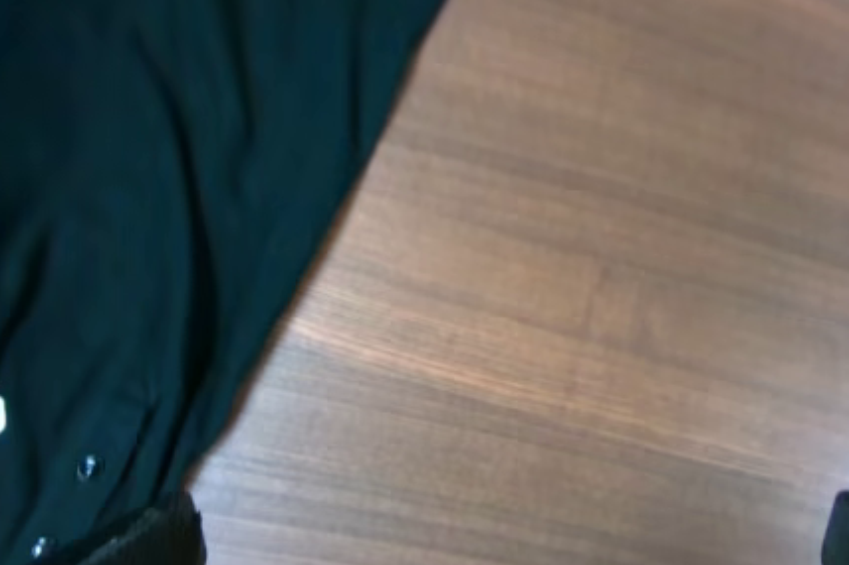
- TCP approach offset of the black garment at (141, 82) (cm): 29
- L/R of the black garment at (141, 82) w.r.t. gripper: left
